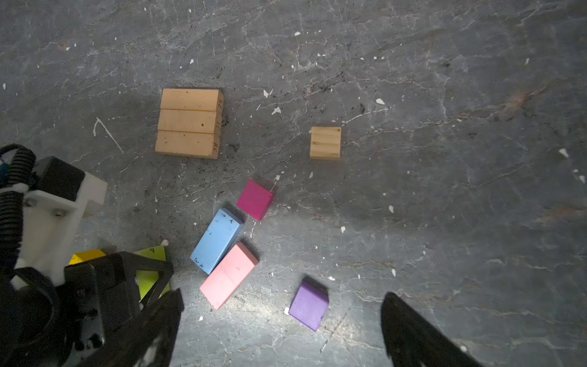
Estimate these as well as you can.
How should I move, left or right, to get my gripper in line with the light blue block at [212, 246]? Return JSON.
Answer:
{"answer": "left"}
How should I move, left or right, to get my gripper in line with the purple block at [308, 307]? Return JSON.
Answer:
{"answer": "right"}
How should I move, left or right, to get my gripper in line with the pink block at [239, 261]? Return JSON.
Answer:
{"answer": "left"}
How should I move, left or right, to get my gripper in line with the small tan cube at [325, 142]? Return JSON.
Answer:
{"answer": "right"}
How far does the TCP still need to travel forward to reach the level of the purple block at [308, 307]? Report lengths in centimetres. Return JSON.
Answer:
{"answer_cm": 6.1}
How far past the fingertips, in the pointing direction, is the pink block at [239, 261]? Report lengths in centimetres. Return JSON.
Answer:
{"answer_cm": 9.3}
